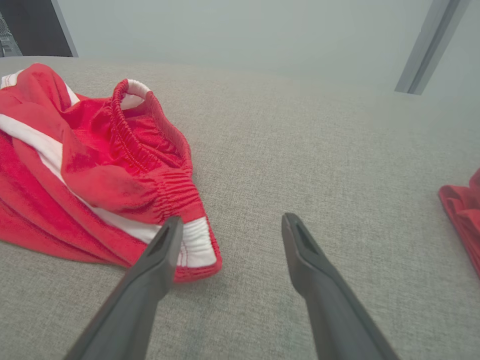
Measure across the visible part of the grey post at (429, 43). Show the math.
Physical span ≈ 6.6 cm
Opposite edges: (417, 37), (444, 51)
Apparent span = √((444 - 417)² + (51 - 37)²) = 30 px
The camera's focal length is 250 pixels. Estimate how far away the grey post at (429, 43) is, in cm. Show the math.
Depth = focal length × physical span / apparent span = 250 × 6.6 / 30 = 55.0 cm
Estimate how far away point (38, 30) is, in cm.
132.7
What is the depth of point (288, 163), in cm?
20.8
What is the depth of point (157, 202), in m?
0.110
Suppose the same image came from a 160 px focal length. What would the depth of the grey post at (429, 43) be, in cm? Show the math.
Depth = focal length × physical span / apparent span = 160 × 6.6 / 30 = 35.2 cm
